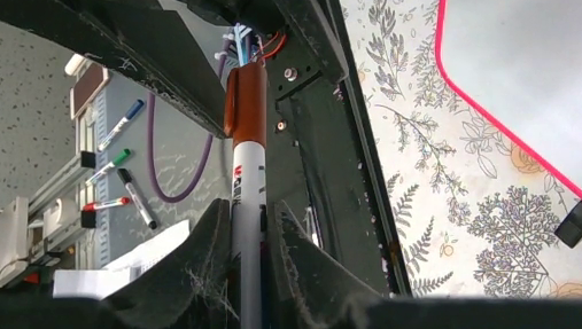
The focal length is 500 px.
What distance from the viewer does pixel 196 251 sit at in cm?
9.9

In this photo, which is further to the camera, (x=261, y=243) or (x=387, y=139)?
(x=387, y=139)

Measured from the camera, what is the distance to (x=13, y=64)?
7.365 ft

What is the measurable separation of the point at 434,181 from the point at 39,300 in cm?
38.6

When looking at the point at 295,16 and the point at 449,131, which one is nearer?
the point at 295,16

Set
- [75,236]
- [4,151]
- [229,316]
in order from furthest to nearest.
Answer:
1. [4,151]
2. [75,236]
3. [229,316]

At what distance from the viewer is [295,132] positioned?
50.5cm

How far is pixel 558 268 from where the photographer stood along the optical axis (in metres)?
0.33

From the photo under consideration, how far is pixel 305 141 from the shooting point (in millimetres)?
495

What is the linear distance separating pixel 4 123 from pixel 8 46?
0.43 metres

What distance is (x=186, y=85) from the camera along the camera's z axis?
17.2cm

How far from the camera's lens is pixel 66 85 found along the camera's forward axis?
2.36m

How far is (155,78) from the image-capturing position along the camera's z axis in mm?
163

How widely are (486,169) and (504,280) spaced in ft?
0.26

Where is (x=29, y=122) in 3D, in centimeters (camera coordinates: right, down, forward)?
(-119.9, -19.4, 217.2)

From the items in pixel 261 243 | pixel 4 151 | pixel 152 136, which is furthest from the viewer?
pixel 4 151

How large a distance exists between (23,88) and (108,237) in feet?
6.01

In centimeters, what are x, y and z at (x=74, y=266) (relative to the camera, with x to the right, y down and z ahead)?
(-37.1, 17.4, 82.5)

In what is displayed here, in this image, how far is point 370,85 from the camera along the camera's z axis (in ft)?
1.49

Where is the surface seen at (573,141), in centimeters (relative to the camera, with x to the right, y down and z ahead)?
(15.9, -1.3, 29.2)

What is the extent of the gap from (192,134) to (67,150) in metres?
1.82

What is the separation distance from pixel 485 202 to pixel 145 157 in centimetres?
49.4

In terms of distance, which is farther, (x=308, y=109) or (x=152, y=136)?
(x=152, y=136)
